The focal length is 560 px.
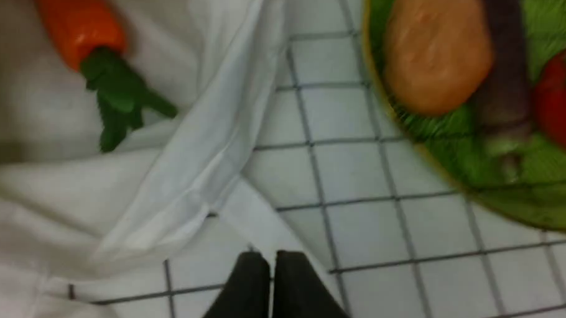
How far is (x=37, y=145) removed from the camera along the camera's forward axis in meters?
0.297

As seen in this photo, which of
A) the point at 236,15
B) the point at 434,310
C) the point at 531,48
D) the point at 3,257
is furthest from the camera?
the point at 531,48

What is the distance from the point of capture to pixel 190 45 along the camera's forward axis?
13.57 inches

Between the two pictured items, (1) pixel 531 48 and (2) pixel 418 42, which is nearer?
(2) pixel 418 42

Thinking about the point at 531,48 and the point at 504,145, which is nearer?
the point at 504,145

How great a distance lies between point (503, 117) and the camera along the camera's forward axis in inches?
13.90

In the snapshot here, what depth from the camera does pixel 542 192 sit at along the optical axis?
1.245 feet

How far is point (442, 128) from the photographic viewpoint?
37.5cm

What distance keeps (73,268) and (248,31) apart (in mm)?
136

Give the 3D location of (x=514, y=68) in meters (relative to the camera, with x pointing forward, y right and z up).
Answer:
(0.356, 0.144, 0.057)

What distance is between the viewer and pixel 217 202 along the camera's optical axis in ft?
0.950

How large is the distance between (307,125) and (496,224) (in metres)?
0.135

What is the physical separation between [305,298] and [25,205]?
214 millimetres

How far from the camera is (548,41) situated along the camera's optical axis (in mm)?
440

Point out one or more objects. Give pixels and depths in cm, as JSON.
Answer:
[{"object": "carrot", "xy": [79, 17], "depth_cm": 30.5}]

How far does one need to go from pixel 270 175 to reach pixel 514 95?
0.159 meters

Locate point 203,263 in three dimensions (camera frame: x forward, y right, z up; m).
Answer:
(0.299, -0.043, -0.056)

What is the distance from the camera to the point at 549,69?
38.5 centimetres
